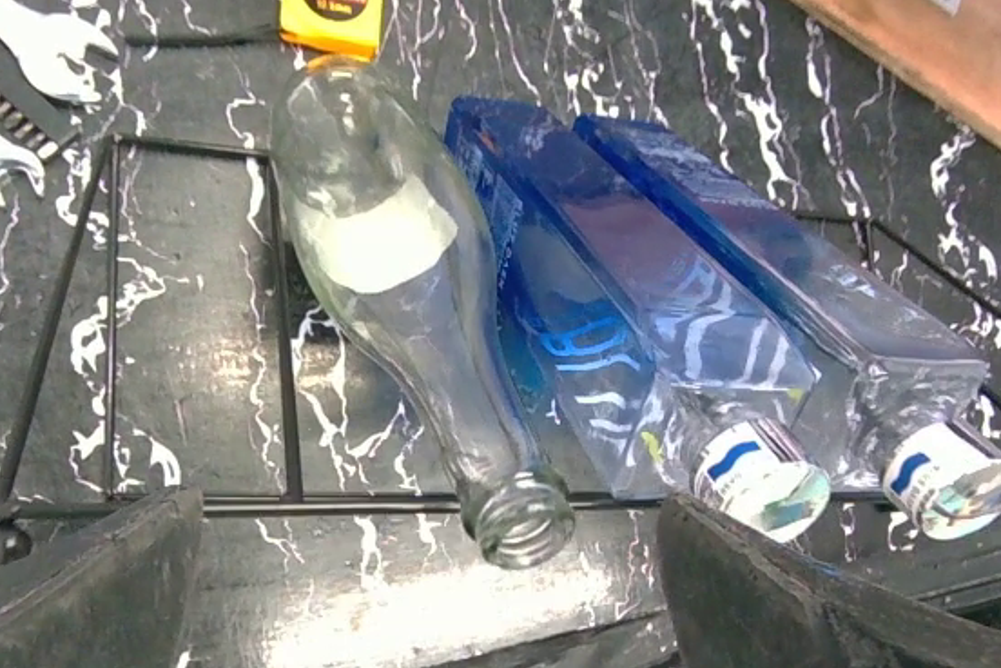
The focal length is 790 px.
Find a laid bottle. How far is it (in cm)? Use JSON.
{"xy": [680, 376], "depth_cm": 24.0}
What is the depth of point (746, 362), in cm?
24.7
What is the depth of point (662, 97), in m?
0.53
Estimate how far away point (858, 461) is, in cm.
26.1
